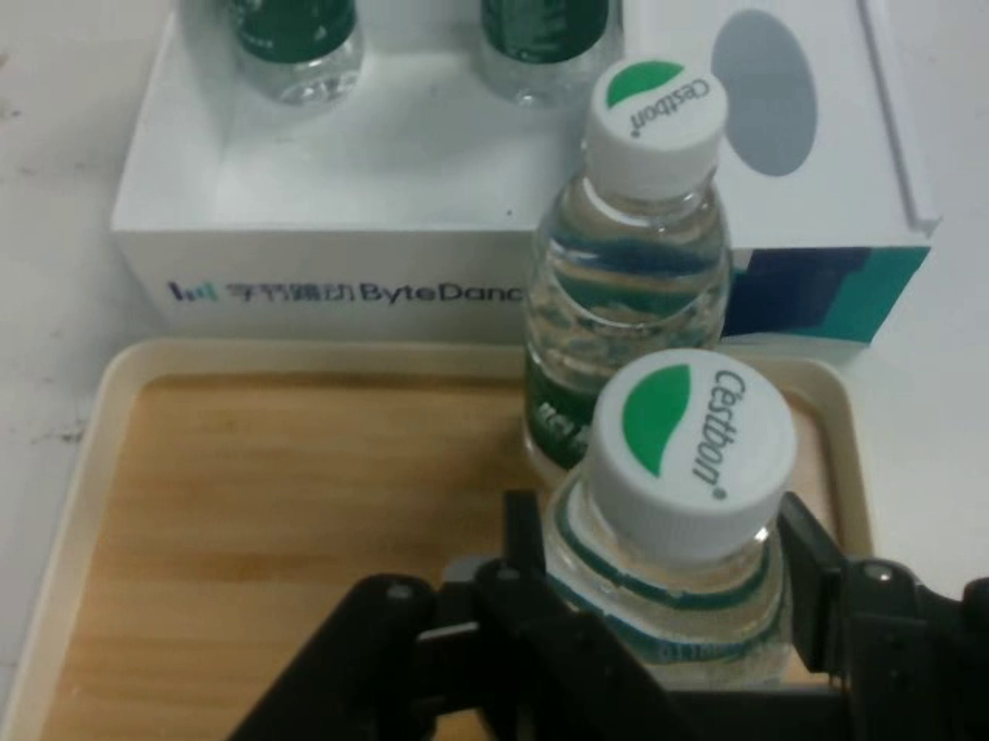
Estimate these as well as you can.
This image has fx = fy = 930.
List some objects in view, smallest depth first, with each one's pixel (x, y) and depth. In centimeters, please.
wooden tray: [223, 499], 37.5 cm
white cardboard box: [408, 207], 44.4 cm

